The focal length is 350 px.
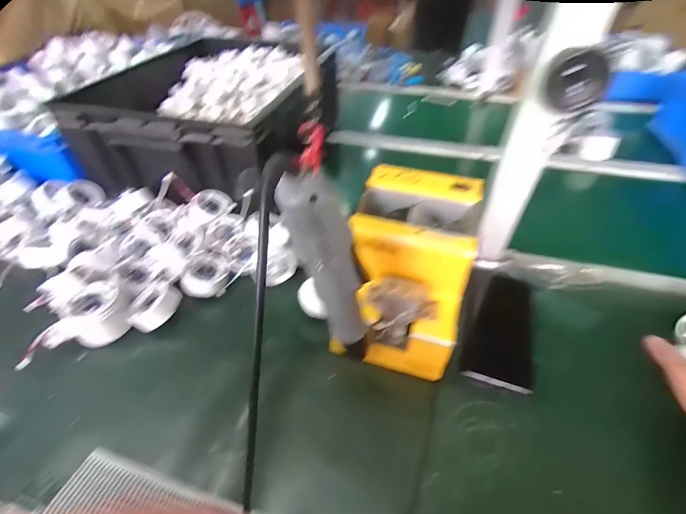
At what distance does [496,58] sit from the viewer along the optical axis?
93.5 cm

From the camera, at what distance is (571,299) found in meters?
0.44

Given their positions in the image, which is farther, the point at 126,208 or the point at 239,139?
the point at 126,208

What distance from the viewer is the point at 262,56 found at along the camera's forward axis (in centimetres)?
73.5

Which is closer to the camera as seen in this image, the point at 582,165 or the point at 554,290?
the point at 554,290

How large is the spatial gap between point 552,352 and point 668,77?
0.96 m

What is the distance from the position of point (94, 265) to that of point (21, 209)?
0.876 ft

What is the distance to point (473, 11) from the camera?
2.06m

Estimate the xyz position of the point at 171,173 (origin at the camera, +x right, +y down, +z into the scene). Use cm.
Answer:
(-27.0, -13.1, 54.3)

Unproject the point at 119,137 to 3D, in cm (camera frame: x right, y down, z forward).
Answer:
(-34.0, -18.2, 52.6)

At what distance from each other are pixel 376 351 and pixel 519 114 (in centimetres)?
29.1

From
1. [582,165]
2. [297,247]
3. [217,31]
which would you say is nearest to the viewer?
[297,247]

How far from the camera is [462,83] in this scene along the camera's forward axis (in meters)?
1.02

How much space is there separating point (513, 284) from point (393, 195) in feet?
0.72

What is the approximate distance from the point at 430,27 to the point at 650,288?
2231 mm

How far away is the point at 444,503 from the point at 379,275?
0.683 feet

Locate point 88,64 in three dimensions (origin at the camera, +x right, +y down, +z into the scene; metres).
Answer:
(-0.549, -0.414, 0.744)

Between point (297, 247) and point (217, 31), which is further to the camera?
point (217, 31)

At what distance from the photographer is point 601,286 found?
445 millimetres

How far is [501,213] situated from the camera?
16.96 inches

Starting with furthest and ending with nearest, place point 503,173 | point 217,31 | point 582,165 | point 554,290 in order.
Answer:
point 217,31 → point 582,165 → point 554,290 → point 503,173

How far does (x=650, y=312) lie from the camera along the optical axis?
0.42 m

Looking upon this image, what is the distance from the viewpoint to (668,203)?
23.90 inches
